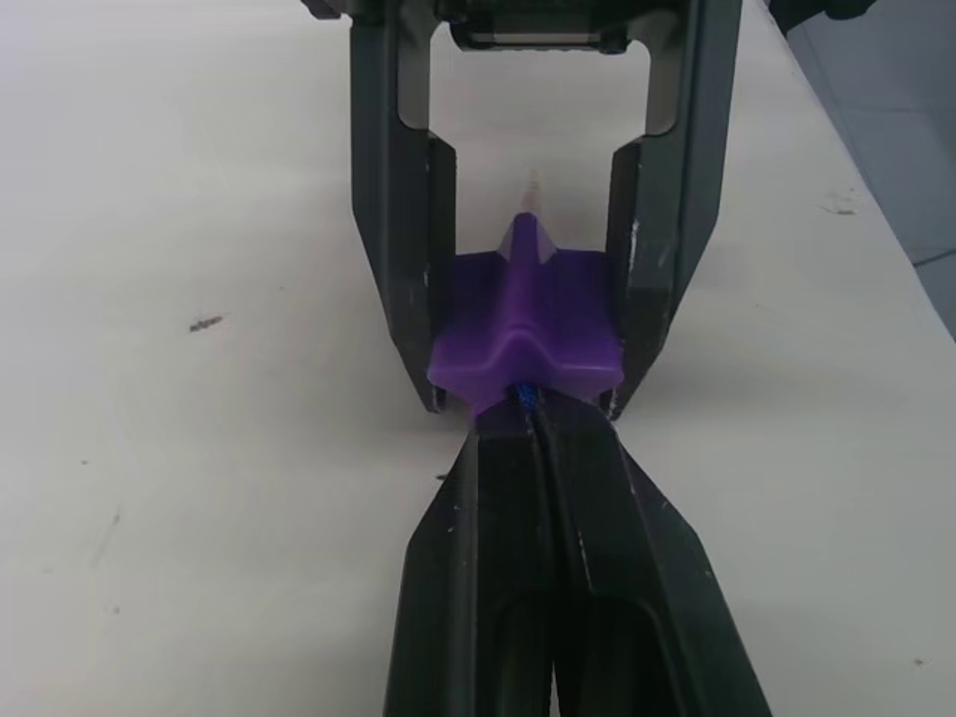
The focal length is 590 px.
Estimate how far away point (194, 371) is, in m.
0.12
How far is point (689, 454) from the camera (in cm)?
10.6
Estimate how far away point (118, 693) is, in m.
0.09
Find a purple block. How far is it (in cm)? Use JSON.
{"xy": [529, 321], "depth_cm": 8.9}
